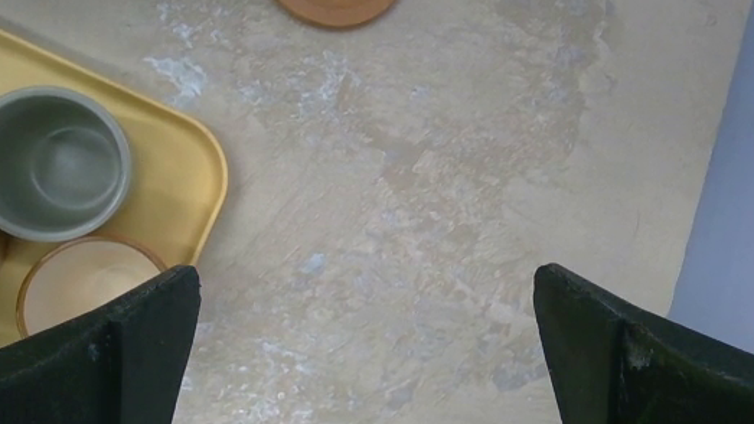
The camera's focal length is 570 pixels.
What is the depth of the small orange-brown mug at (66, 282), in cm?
23.4
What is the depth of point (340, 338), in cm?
33.1
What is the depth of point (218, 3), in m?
0.307
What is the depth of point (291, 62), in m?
0.318
